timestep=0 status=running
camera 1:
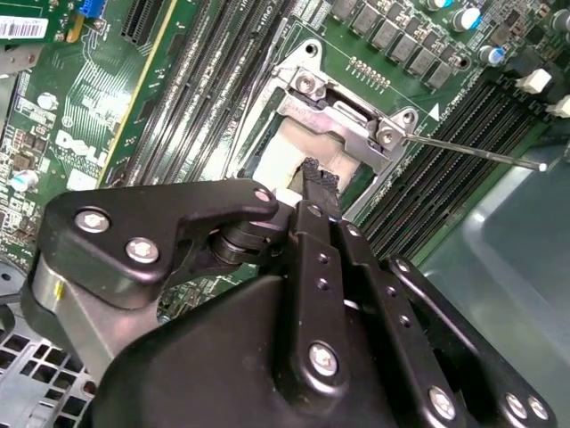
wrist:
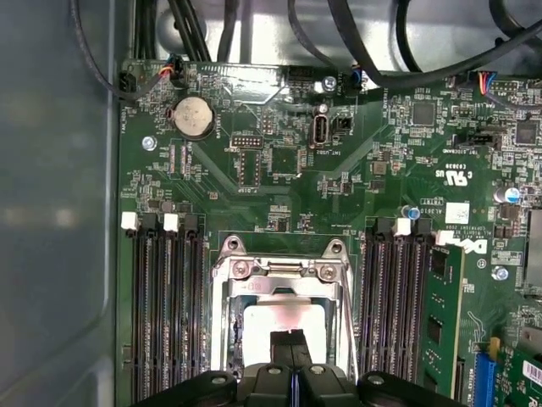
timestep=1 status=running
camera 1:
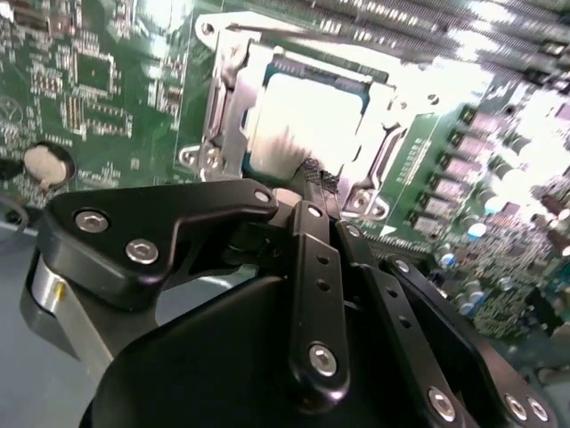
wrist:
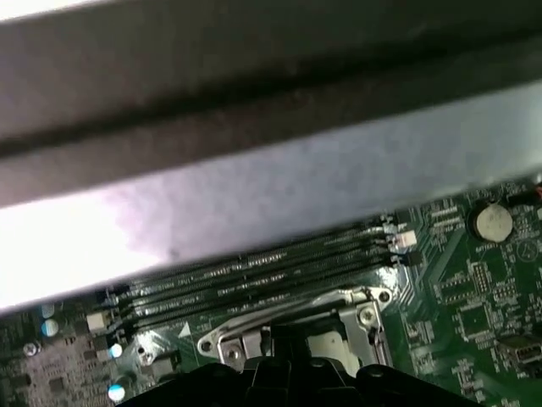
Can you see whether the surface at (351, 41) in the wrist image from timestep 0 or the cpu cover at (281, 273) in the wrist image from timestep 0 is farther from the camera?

The cpu cover at (281, 273) in the wrist image from timestep 0.

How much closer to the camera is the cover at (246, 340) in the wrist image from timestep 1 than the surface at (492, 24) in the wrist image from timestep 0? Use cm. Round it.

3 cm.

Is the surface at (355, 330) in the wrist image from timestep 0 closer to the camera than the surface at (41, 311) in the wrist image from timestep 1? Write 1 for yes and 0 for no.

0

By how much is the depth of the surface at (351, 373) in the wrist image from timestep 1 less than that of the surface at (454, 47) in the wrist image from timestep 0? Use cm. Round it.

3 cm.

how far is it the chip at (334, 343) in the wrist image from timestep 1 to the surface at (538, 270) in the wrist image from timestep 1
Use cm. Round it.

12 cm.

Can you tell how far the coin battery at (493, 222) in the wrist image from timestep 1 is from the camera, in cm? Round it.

17 cm.

